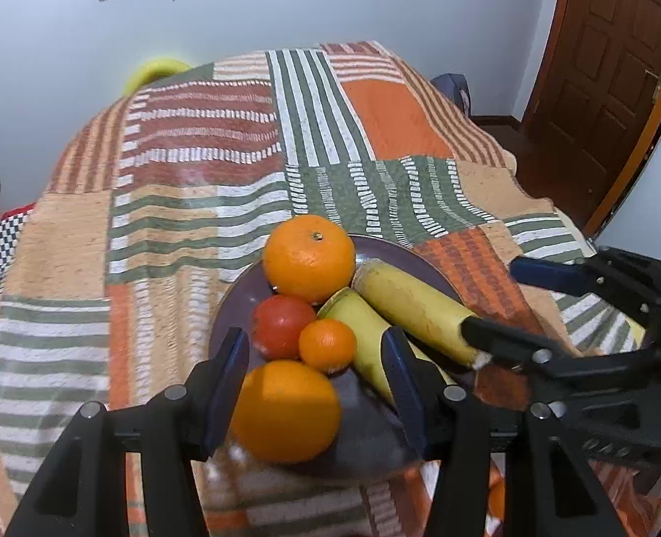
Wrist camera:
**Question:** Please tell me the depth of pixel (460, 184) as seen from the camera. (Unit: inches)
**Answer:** 13.8 inches

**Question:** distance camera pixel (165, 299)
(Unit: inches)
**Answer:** 8.9 inches

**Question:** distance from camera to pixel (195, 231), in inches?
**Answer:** 10.5 inches

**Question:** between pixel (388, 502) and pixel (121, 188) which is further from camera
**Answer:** Pixel (121, 188)

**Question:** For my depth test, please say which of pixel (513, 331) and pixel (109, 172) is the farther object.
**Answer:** Pixel (109, 172)

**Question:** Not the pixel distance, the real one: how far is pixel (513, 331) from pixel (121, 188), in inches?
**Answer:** 13.7 inches

